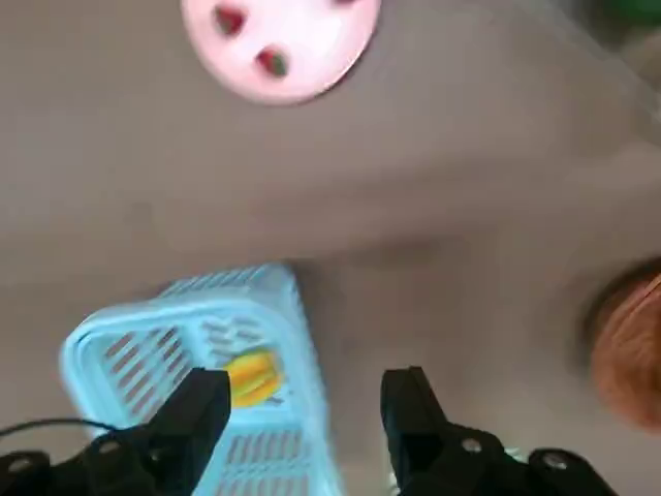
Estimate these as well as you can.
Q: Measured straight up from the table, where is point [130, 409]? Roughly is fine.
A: Around 14 cm.
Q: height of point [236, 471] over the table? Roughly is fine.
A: Around 9 cm.
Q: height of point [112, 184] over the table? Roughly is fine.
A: Around 0 cm.
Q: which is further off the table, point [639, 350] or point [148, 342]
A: Point [148, 342].
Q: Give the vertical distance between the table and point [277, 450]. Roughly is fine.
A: Around 6 cm.
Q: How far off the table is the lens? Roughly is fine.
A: Around 48 cm.
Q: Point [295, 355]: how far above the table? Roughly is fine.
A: Around 18 cm.
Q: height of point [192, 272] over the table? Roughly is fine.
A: Around 0 cm.
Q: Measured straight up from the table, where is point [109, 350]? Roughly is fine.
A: Around 14 cm.
